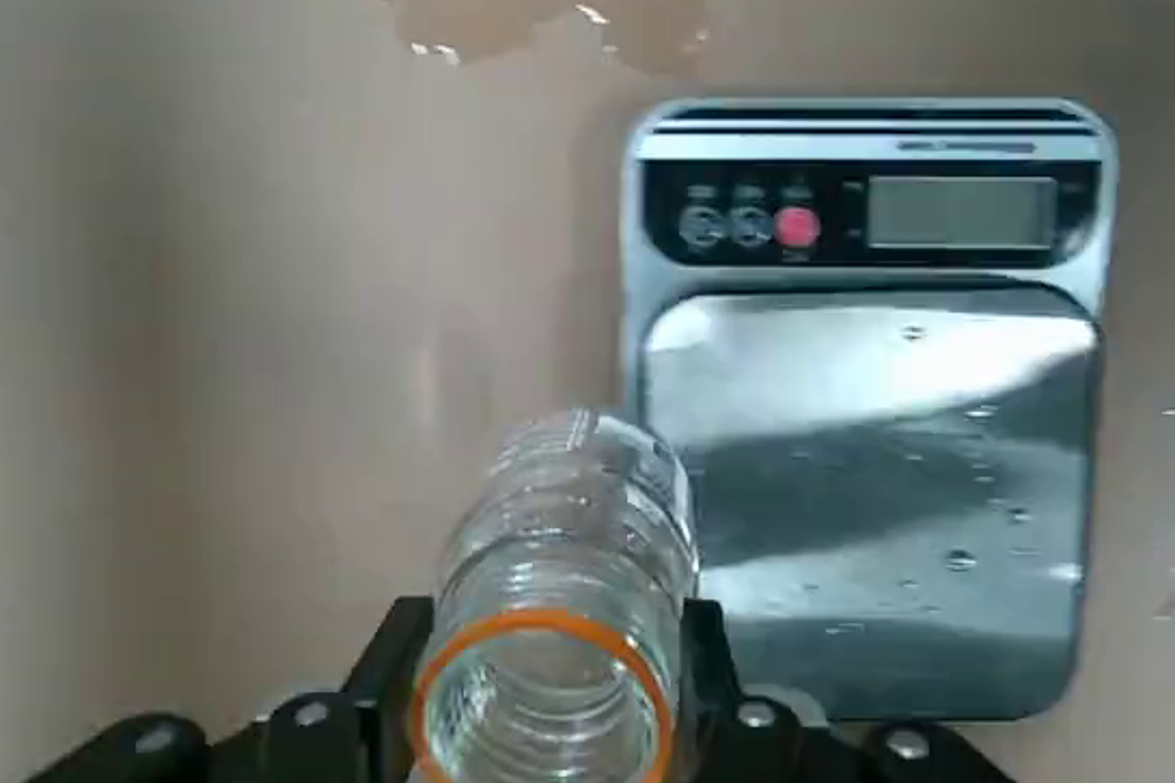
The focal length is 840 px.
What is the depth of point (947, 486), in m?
0.26
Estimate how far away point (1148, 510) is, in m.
0.28
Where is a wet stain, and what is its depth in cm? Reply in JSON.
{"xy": [479, 5], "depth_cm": 26.9}
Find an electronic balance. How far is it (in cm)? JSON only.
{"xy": [867, 279], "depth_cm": 25.9}
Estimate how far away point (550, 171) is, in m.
0.28
